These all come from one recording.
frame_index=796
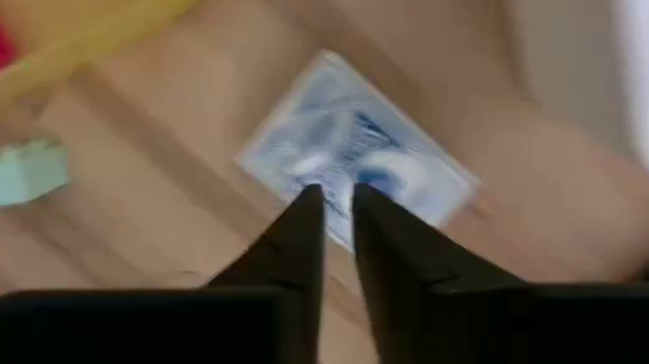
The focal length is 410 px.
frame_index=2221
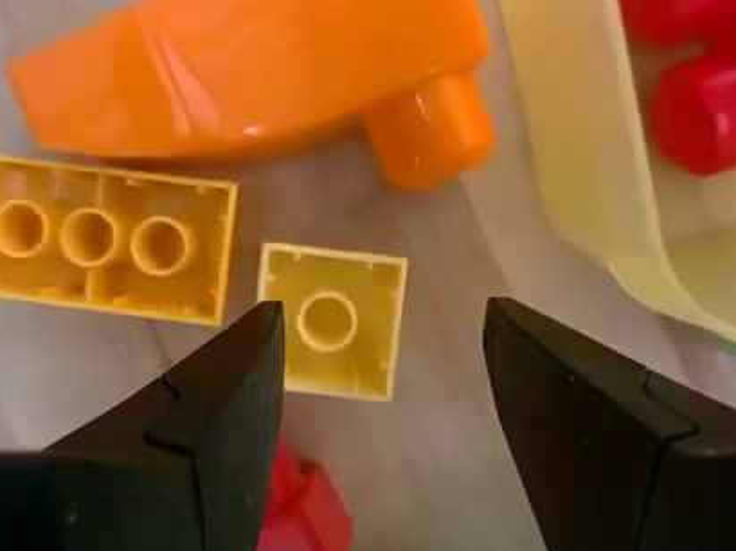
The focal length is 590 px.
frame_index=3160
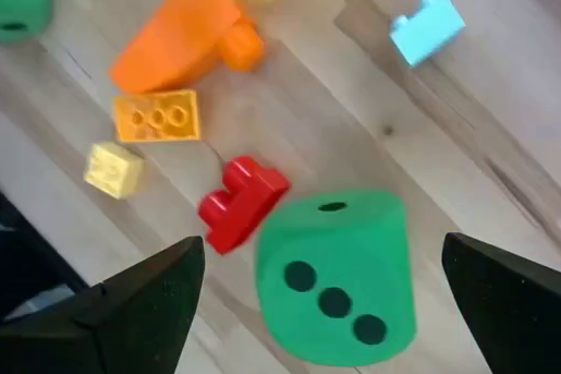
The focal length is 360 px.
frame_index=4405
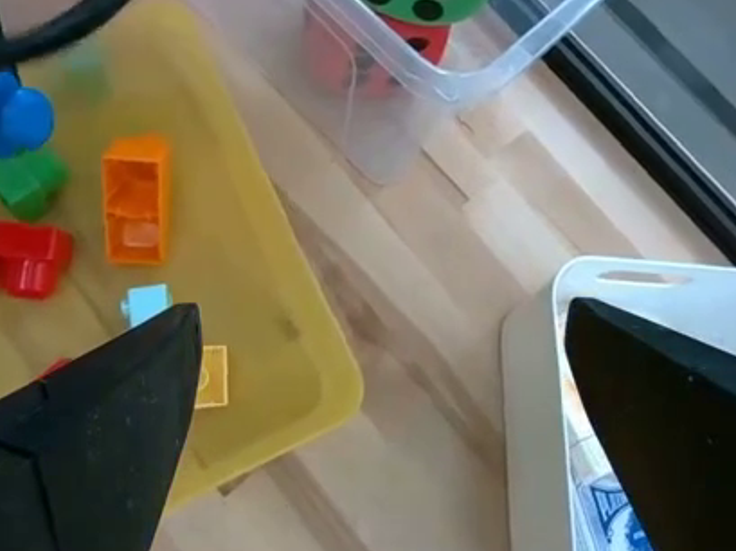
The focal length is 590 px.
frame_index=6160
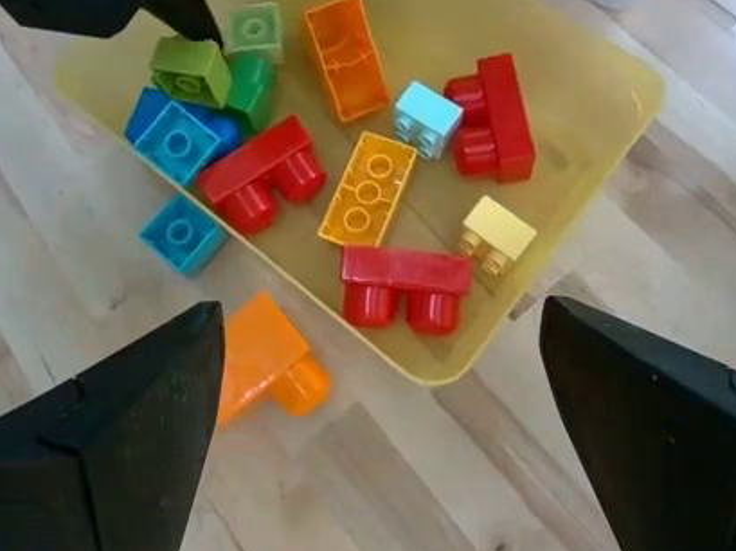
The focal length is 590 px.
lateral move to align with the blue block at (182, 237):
9.7 centimetres to the left
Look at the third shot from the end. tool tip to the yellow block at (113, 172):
21.6 centimetres
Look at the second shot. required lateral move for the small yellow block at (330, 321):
Left
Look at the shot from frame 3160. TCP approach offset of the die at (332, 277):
5.3 centimetres
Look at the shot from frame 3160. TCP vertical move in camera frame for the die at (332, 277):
Down
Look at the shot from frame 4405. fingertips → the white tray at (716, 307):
31.5 centimetres
